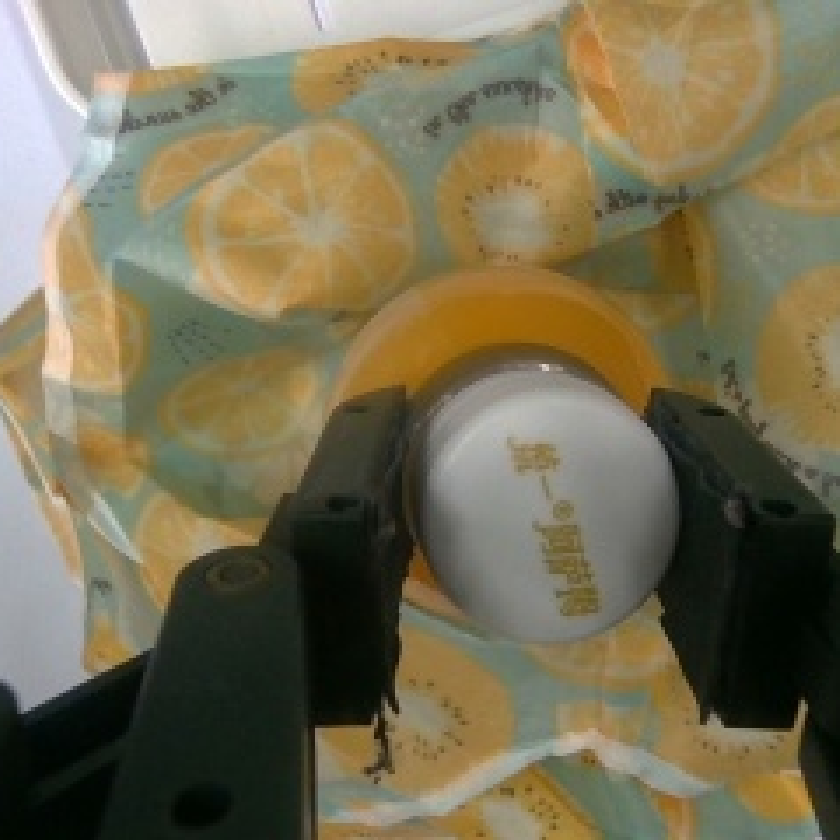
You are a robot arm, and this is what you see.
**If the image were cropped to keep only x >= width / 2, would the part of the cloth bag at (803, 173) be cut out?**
no

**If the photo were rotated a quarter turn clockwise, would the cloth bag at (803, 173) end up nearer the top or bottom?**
bottom

